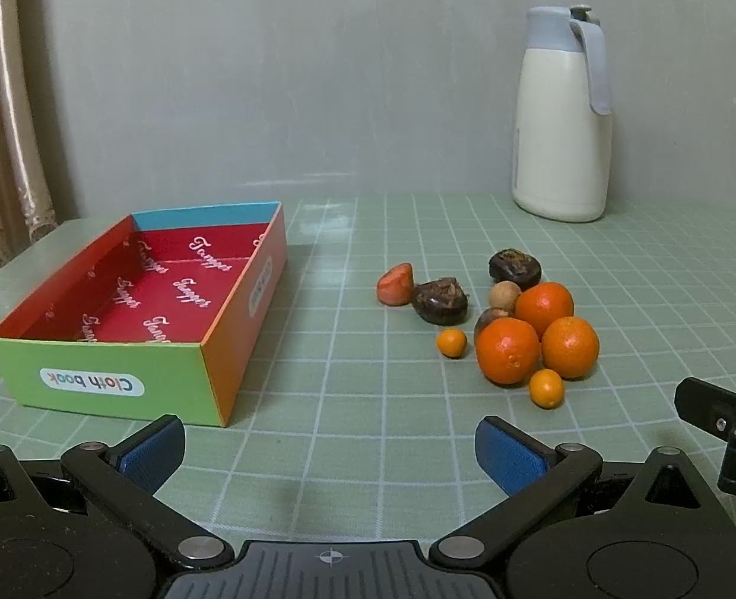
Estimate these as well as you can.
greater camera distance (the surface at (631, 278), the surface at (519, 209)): surface at (519, 209)
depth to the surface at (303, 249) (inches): 18.3
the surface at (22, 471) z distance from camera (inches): 2.6
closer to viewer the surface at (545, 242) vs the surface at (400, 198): surface at (545, 242)
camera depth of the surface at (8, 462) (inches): 2.6
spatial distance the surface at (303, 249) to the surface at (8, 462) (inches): 16.0
